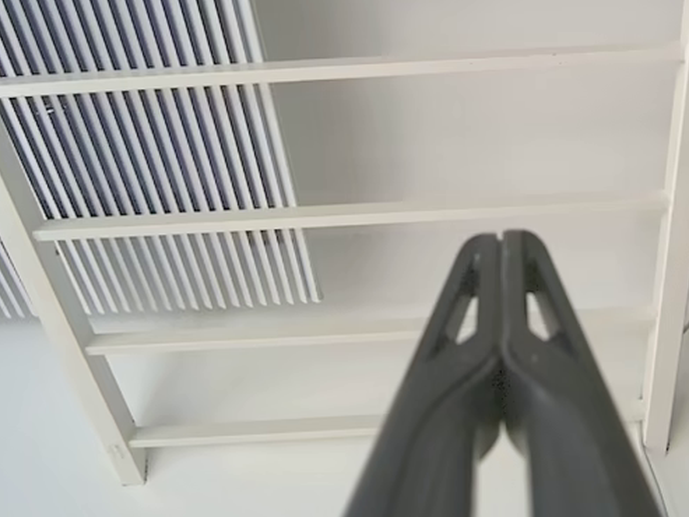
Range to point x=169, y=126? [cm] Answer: 98.4
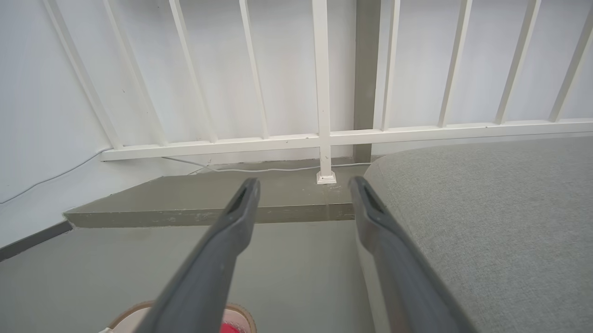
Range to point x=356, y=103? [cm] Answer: 91.1
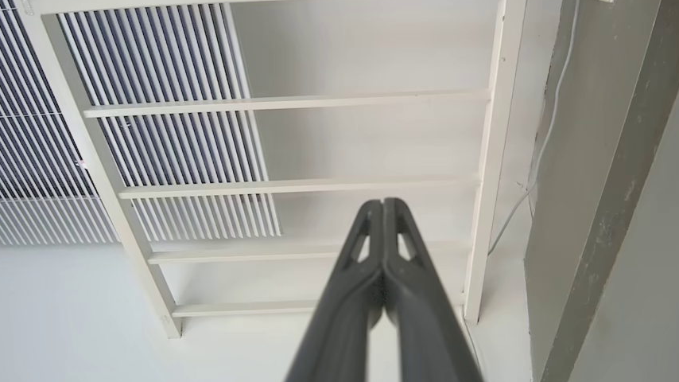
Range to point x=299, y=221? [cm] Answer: 124.2
